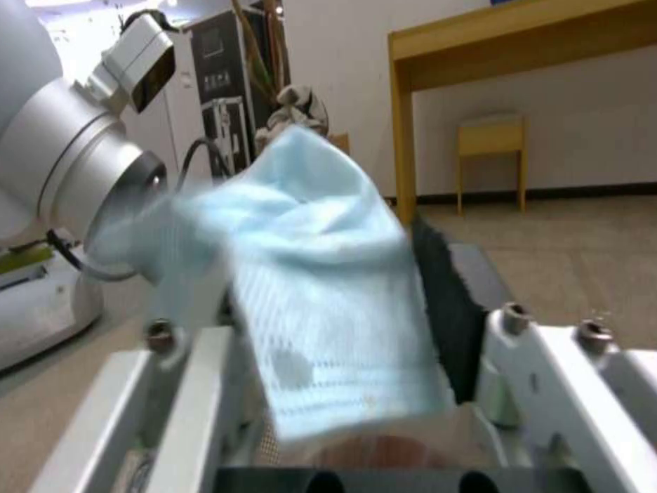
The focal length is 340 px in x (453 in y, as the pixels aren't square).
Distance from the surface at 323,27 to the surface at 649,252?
1.99 m
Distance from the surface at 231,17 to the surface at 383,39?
1.64 m
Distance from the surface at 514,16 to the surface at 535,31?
0.24 m
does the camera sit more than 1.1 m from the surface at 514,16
Yep
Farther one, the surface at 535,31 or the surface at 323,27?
The surface at 323,27
